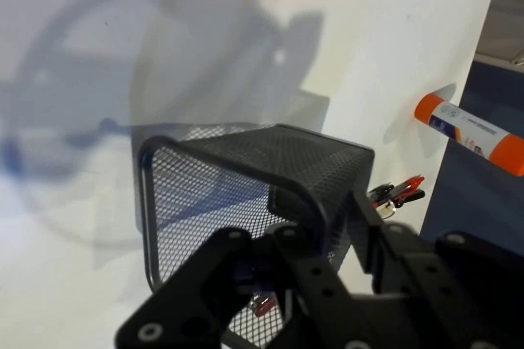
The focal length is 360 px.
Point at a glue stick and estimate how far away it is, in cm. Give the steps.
Position in the image: (496, 144)
Opposite edges: (469, 148), (484, 121)
Span in the image = √((484 - 469)² + (148 - 121)²) = 31 px
Physical span ≈ 2.5 cm
Distance = focal length × physical span / span in the image = 360 × 2.5 / 31 = 29.0 cm
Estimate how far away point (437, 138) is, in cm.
40.1
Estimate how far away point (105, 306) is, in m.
0.249
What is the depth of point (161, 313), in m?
0.088
